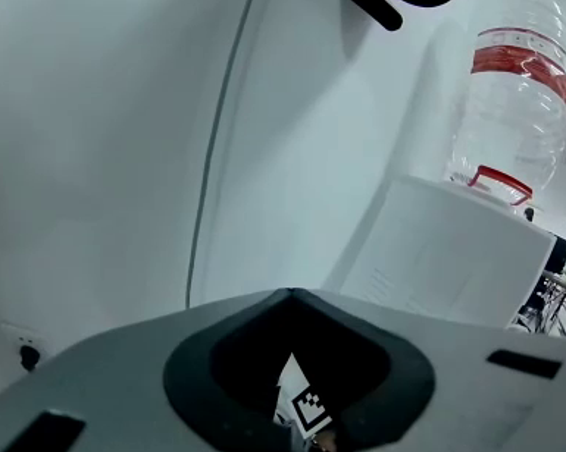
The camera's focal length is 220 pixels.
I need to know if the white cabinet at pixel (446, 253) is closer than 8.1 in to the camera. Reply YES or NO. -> NO.
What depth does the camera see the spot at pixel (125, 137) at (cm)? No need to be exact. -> 19 cm.
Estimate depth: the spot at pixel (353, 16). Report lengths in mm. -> 215 mm.
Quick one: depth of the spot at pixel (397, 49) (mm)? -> 266 mm.
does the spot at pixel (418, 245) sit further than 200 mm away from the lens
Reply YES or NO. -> YES.
